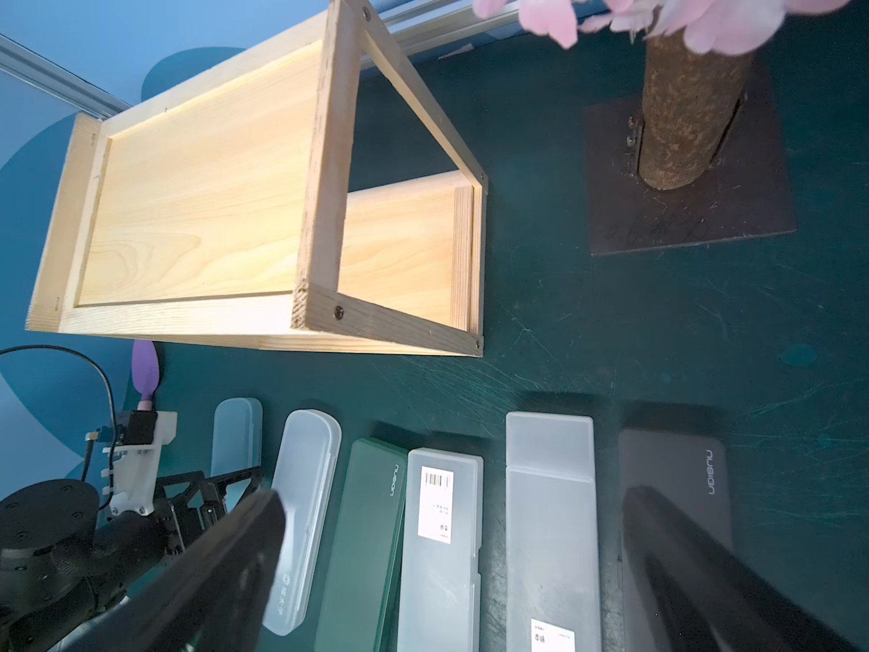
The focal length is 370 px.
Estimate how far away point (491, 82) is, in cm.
41.4
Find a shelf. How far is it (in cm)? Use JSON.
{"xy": [195, 198], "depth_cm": 24.8}
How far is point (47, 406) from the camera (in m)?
0.571
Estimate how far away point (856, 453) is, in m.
0.241
